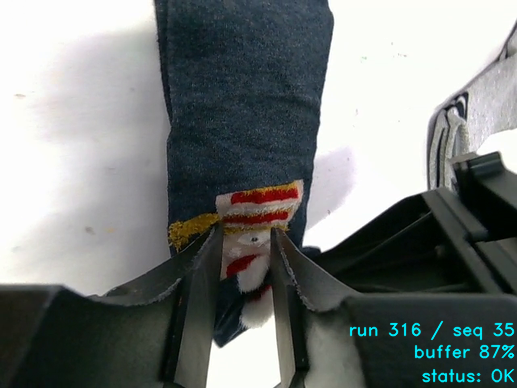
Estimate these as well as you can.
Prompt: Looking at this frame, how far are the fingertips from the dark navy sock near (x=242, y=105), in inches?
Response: around 2.3 in

